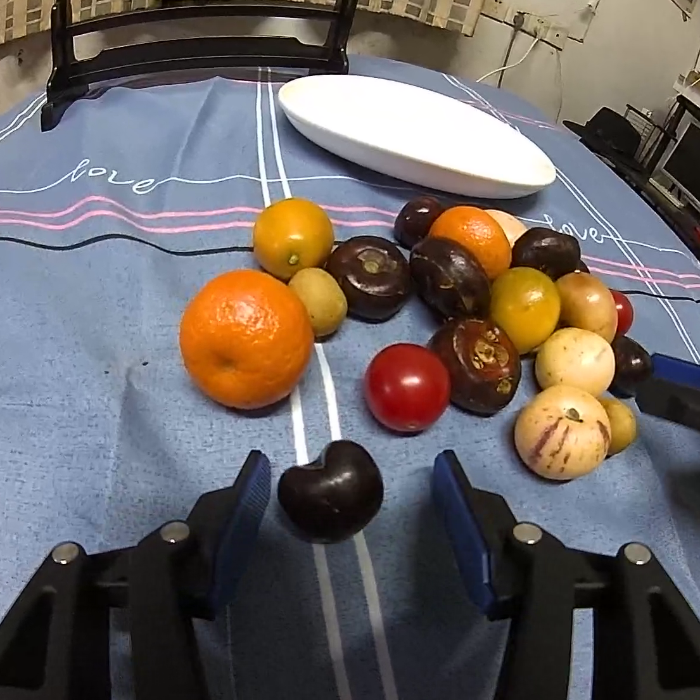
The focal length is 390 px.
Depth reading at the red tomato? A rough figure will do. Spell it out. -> five inches
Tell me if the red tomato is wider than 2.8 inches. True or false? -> false
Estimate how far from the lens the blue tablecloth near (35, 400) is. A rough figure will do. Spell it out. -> four inches
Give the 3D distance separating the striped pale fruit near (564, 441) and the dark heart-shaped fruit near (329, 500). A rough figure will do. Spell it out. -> three inches
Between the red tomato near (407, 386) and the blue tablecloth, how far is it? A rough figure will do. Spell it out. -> six inches
